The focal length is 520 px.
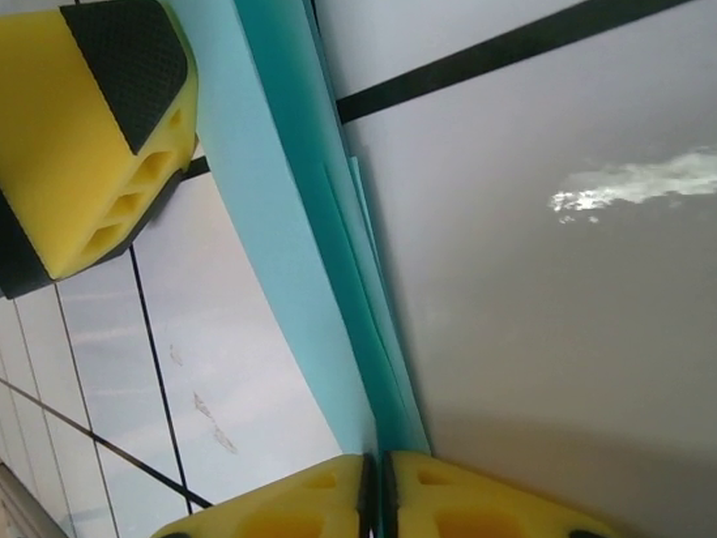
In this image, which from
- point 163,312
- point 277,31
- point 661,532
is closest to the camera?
point 661,532

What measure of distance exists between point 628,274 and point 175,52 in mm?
86

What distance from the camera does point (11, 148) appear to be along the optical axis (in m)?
0.102

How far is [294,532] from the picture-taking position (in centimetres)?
7.0

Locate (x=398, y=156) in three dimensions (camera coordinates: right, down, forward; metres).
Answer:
(0.006, -0.018, 0.081)

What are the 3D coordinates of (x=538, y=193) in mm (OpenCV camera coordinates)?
(23, -10, 66)

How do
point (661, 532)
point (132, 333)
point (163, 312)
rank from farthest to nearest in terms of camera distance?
point (132, 333)
point (163, 312)
point (661, 532)

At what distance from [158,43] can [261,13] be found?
0.025 metres

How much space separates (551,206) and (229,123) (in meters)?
0.062

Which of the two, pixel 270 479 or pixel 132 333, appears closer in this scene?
pixel 270 479

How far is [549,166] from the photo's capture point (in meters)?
0.064

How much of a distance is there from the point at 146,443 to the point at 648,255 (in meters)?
0.187

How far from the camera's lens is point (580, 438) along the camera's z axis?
0.221 ft

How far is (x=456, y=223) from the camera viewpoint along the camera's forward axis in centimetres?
7.6

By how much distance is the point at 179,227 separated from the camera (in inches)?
5.44

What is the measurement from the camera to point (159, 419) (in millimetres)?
177

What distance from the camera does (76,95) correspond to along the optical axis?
99 mm

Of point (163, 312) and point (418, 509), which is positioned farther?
point (163, 312)

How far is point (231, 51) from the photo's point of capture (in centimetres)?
8.9

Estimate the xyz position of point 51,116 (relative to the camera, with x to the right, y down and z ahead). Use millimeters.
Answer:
(-59, -29, 100)
